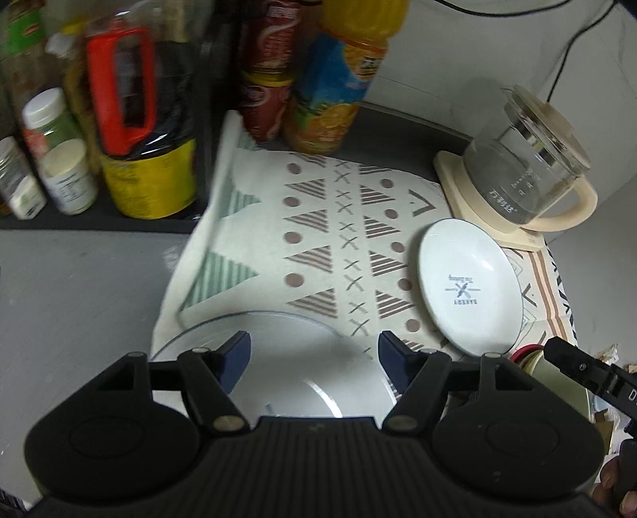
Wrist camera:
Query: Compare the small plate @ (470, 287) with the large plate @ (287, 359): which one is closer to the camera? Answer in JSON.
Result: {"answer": "large plate"}
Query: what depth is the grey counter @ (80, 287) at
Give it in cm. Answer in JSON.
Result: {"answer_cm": 21.7}
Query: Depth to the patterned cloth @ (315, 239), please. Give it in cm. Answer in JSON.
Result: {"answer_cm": 30.2}
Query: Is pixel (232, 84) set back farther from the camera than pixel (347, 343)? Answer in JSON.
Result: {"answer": true}
